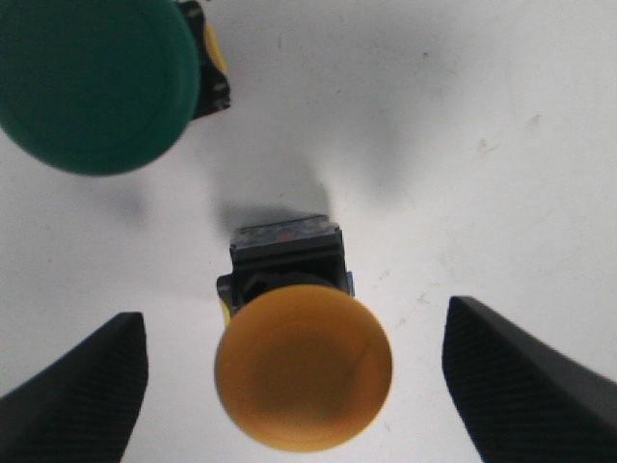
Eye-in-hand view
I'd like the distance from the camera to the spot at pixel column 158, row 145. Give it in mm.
94
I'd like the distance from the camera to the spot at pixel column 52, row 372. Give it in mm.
82
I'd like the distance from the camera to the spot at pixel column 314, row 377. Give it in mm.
103
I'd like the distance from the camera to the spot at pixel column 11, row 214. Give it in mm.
171
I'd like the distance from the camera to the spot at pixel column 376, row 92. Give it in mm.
169
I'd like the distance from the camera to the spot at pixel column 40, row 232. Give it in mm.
173
